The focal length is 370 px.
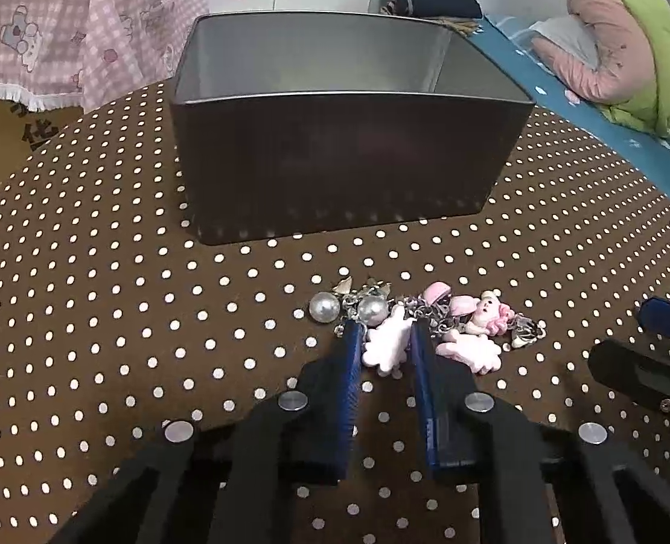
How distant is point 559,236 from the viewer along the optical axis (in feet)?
0.593

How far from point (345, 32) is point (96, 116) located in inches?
6.91

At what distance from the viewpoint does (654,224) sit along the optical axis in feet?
0.662

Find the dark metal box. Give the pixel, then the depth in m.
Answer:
[339, 147], 0.128 m

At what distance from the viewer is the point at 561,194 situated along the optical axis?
0.205 metres

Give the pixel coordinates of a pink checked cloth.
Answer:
(61, 14)

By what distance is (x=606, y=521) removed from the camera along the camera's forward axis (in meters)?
0.039

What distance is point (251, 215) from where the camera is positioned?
0.482ft

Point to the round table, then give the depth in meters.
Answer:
(86,304), 0.131 meters

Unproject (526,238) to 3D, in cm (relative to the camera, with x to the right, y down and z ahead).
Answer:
(9.9, -1.6, 17.7)

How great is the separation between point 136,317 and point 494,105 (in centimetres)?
16.2

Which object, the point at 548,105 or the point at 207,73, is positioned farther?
the point at 548,105

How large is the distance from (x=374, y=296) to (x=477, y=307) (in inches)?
1.68

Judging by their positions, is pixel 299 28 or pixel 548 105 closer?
pixel 299 28

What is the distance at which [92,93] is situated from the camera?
1.549ft

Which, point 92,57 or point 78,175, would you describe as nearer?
point 78,175

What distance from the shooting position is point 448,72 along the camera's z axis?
185 mm

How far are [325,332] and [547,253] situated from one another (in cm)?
12.3

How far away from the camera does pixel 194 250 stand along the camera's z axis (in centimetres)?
15.3

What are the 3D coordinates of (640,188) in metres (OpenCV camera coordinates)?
(0.249, -0.065, 0.227)
